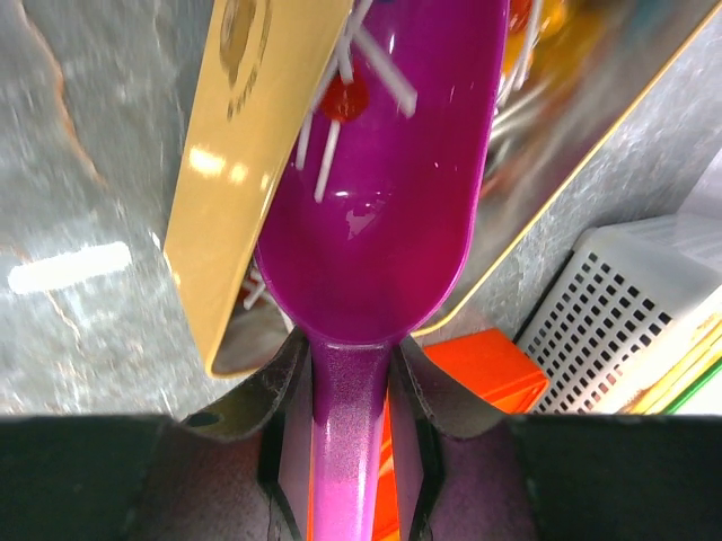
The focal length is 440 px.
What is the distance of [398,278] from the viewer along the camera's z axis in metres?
0.114

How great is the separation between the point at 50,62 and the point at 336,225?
0.082 metres

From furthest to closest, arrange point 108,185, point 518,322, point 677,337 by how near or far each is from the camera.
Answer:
point 518,322, point 677,337, point 108,185

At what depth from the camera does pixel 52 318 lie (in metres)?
0.151

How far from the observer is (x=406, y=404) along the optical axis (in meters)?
0.085

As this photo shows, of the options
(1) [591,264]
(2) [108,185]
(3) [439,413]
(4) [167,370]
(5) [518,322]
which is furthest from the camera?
(5) [518,322]

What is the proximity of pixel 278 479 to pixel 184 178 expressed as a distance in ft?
0.328

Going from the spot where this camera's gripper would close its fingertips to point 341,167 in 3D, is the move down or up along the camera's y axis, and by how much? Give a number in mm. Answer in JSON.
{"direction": "up", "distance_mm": 48}

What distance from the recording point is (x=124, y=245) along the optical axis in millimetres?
149

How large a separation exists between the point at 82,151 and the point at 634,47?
17.0cm

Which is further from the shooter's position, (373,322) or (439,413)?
(373,322)

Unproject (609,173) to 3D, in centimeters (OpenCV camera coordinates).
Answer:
(18.4, -7.3, 32.2)

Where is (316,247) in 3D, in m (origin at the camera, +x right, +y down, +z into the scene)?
(-0.011, -0.006, 0.114)

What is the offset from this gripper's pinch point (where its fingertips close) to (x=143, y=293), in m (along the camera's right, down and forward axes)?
(-0.079, -0.012, 0.016)

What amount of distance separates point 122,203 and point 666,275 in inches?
12.82

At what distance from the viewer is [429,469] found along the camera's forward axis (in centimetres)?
6.0

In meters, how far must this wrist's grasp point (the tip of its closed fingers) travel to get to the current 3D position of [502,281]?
0.215

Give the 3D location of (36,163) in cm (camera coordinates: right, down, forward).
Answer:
(-8.9, -3.0, 12.0)

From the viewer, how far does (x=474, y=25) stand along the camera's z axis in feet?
0.351

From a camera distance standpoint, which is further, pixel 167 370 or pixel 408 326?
pixel 167 370

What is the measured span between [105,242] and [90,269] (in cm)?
1.2

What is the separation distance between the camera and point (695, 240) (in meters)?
0.340

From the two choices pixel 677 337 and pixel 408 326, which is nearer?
pixel 408 326

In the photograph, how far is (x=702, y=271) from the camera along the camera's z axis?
0.929ft

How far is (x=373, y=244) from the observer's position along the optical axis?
11.6 cm

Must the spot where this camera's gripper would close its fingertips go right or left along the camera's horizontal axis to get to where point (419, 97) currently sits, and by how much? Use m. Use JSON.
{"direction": "right", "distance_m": 0.017}

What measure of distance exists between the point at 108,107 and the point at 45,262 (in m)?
0.054
